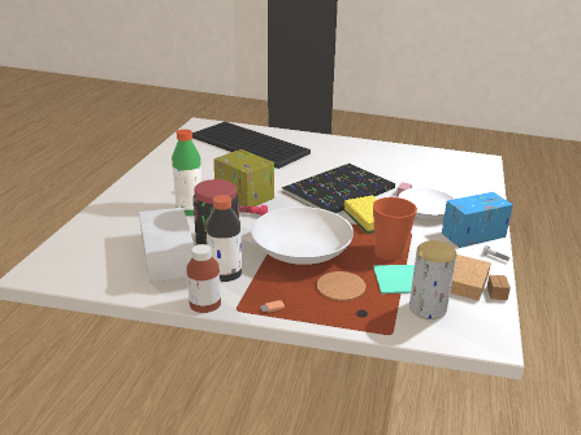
What's the camera depth reading for the spot at (376, 214) in centimetres? No need to be exact. Number only.
=> 117
What's the camera depth reading for the spot at (254, 177) in centimetres? No need to be exact. Number only.
=> 135
What's the camera depth reading for the box at (469, 277) in centimetres? No need to be exact. Number only.
=> 110
